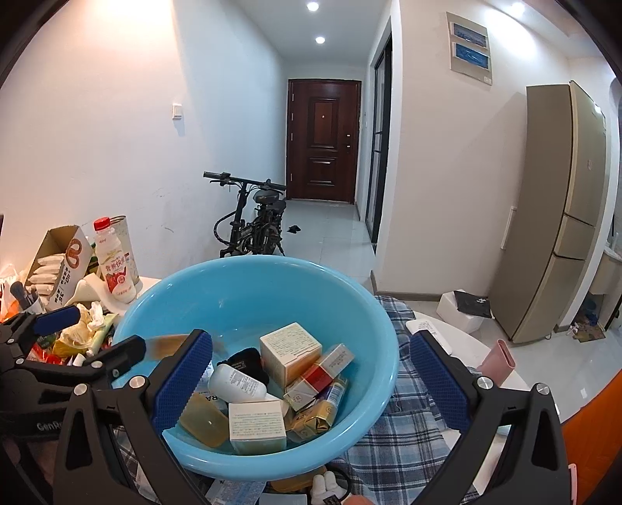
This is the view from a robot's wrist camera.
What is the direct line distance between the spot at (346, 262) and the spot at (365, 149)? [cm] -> 187.9 cm
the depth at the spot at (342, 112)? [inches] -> 128.0 in
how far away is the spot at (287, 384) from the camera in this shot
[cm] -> 25.5 cm
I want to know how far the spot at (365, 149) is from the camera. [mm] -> 3078 mm
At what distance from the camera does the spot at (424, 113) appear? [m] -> 1.066 m
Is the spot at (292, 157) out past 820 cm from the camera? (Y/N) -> N
